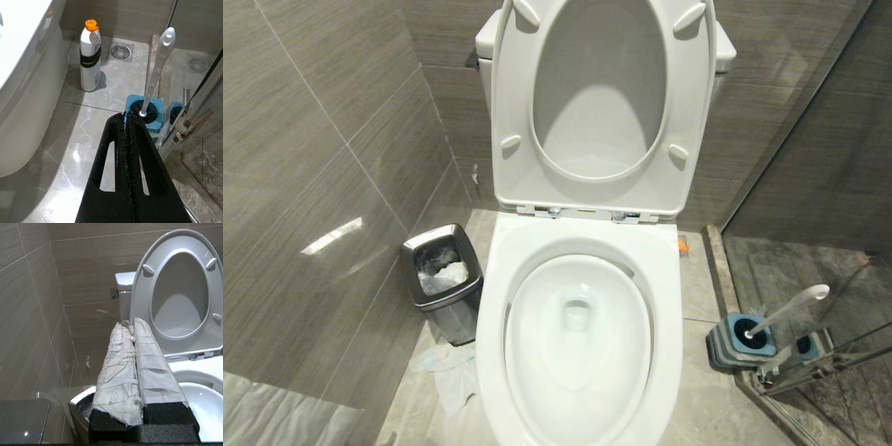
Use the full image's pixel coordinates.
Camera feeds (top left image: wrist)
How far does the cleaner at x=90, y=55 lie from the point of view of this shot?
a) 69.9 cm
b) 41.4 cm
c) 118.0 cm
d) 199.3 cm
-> a
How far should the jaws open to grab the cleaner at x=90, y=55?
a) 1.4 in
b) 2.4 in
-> b
